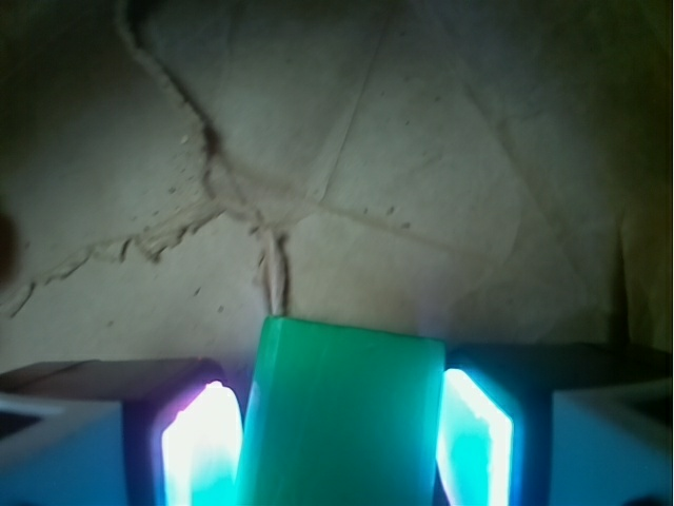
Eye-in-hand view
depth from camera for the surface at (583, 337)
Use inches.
3.0in
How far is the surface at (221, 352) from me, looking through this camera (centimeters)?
8.2cm
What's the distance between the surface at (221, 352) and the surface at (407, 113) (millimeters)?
73mm
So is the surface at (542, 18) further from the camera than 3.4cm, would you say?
yes
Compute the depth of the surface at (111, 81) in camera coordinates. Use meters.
0.092m
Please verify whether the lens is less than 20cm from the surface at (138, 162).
yes
